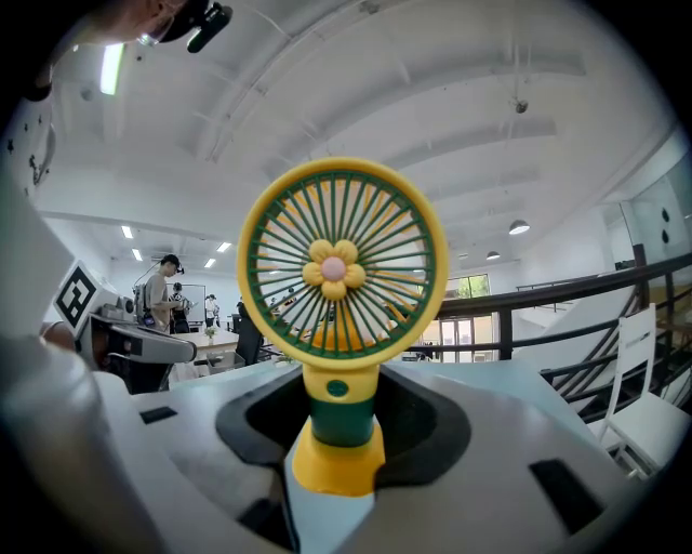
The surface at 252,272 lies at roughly 0.06 m from the camera.
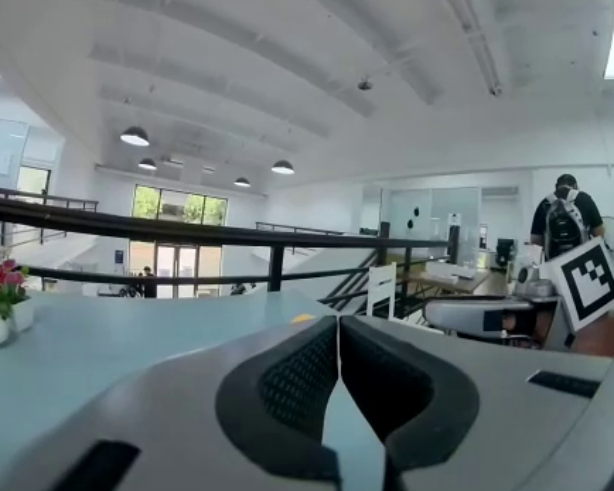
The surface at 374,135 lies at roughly 4.23 m from the camera.
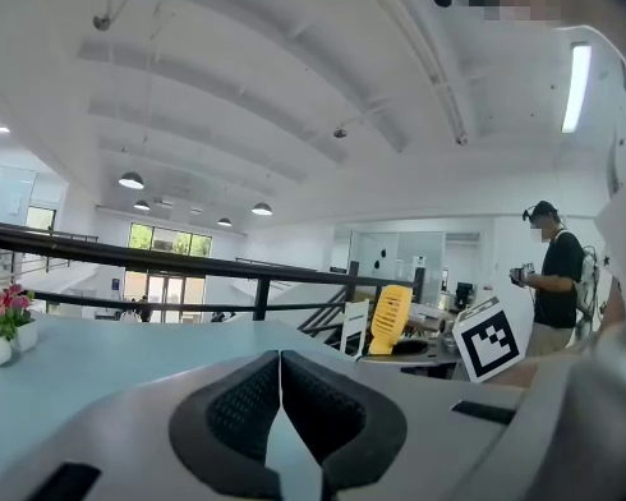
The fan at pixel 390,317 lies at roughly 0.24 m from the camera.
